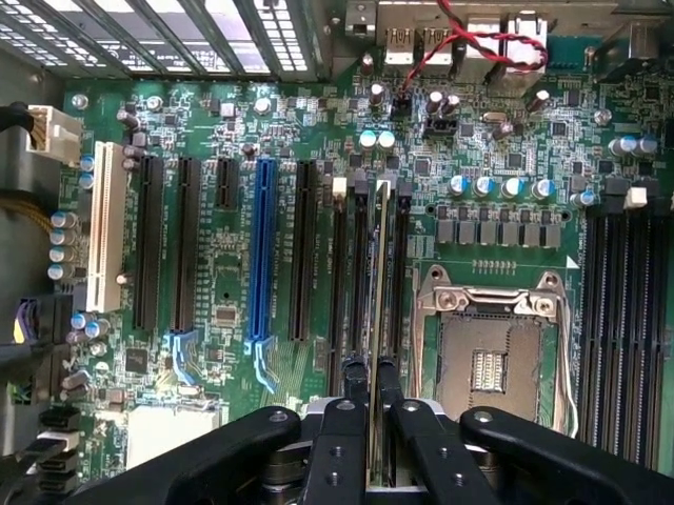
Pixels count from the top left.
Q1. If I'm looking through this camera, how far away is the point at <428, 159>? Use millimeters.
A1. Around 209 millimeters

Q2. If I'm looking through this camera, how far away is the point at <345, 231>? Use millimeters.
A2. Around 208 millimeters

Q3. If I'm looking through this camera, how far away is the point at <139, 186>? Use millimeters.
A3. Around 218 millimeters

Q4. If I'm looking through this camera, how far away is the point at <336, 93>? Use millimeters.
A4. Around 213 millimeters

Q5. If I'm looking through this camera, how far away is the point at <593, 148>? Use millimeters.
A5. Around 203 millimeters

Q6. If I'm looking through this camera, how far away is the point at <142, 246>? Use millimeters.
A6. Around 209 millimeters

